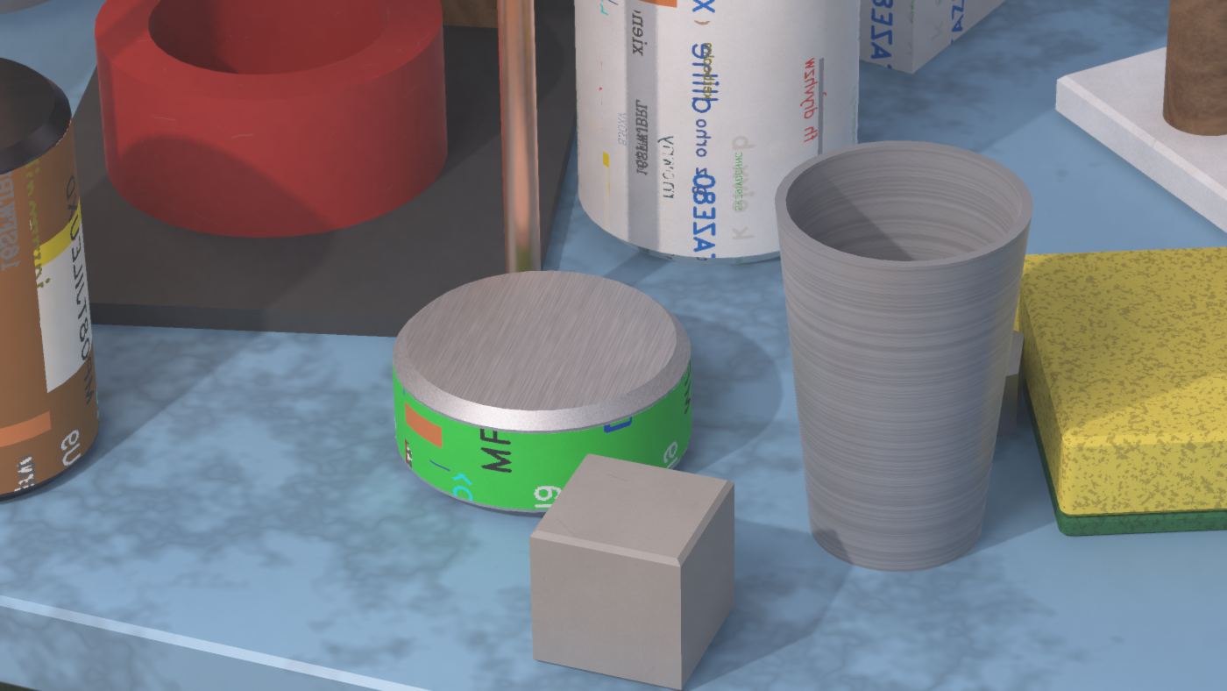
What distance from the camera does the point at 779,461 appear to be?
120.0 centimetres

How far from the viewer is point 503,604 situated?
1.141 metres

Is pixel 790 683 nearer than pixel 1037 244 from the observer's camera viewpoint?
Yes

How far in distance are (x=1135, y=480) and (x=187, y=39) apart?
1.210ft

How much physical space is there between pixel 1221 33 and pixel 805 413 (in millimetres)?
250

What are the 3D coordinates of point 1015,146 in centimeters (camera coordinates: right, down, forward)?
(13.0, -6.5, 135.9)

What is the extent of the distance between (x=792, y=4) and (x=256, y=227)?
0.599 ft

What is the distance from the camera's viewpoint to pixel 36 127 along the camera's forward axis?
1146 mm

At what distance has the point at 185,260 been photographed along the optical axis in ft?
4.225

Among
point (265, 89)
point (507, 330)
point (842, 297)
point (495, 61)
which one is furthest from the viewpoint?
point (495, 61)

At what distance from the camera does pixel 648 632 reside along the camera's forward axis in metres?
1.097

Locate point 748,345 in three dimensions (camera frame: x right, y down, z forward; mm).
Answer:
(40, 0, 1255)

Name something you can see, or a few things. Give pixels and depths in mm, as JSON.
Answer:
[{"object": "cup", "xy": [900, 341], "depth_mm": 1104}, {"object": "cube", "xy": [633, 571], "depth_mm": 1089}]

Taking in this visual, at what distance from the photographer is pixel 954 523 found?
1.147 meters

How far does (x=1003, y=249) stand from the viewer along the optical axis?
43.26 inches

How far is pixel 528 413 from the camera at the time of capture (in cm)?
115.9

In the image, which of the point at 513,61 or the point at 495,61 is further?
the point at 495,61

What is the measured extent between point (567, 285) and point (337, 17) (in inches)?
7.17
